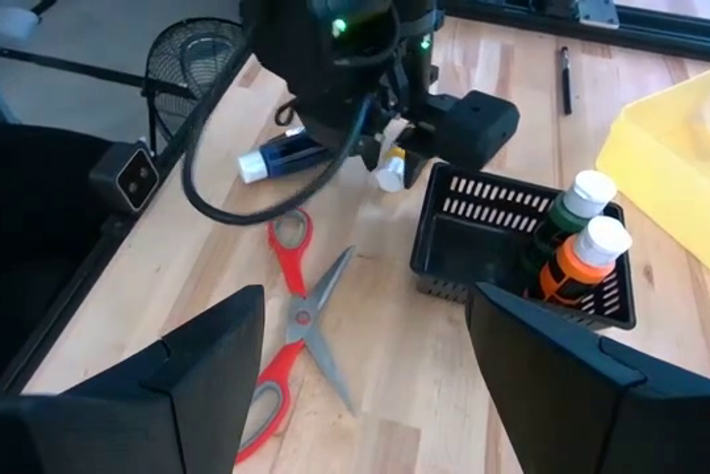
Starting at the red-handled scissors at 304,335 and applying the offset to the white cap at 605,241 twice, on which side of the white cap at 605,241 do you land, left or right? -> Right
Moving rightward in the image from the white cap at 605,241, is the gripper heading away from or toward the red-handled scissors? -> Away from
Would a gripper entering from the right border of the photo reach the orange bottle at 581,263 sooner than one entering from the left border? -> Yes
